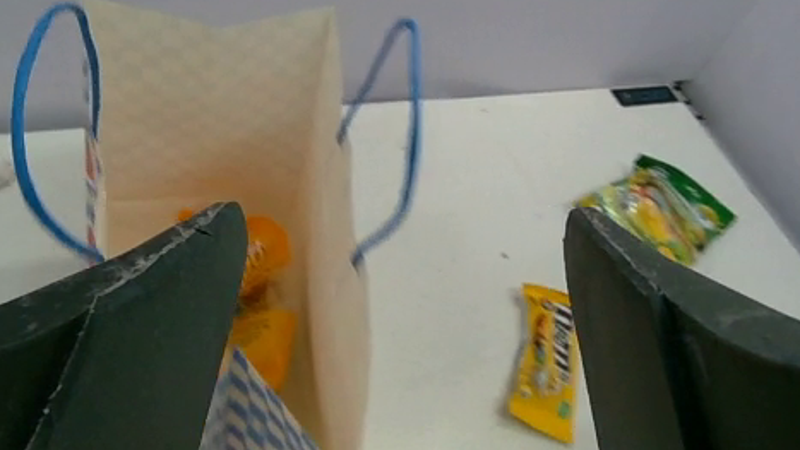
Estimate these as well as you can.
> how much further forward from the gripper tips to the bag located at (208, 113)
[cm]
approx. 21.1 cm
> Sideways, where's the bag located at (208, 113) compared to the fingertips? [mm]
left: 138 mm
